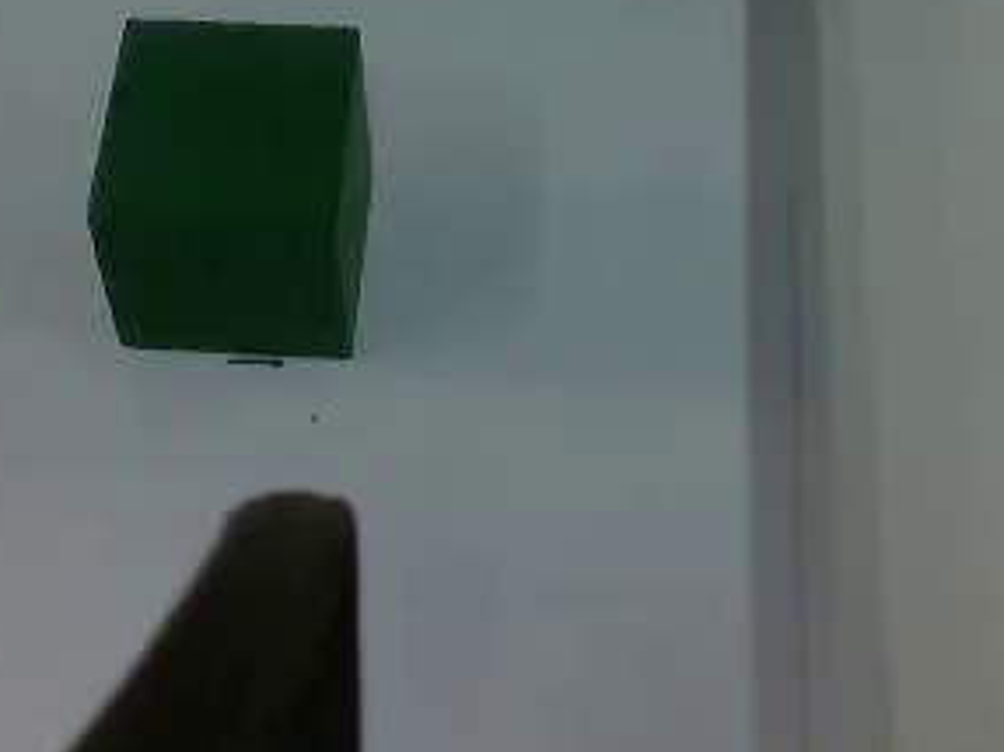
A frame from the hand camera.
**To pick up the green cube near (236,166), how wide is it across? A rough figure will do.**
About 5 centimetres

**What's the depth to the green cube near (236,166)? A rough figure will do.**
About 40 centimetres

